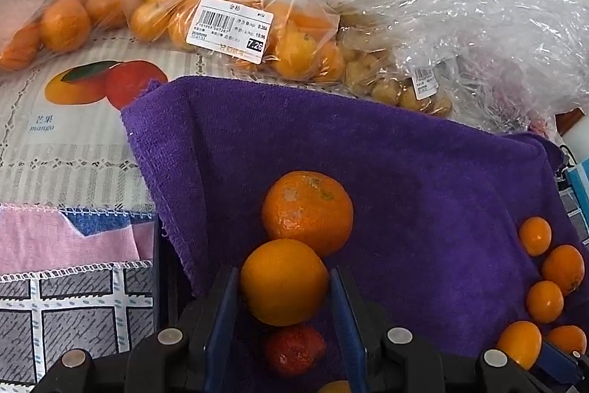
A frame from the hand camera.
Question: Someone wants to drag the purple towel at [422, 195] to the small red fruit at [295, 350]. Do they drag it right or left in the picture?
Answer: left

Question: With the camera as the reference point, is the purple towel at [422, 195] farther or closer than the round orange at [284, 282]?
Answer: farther

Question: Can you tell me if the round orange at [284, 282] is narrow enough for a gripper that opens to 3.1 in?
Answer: Yes.

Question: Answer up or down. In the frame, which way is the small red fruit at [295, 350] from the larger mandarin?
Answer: down

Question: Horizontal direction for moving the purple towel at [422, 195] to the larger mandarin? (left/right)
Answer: left

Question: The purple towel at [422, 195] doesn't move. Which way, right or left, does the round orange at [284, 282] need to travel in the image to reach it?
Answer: right

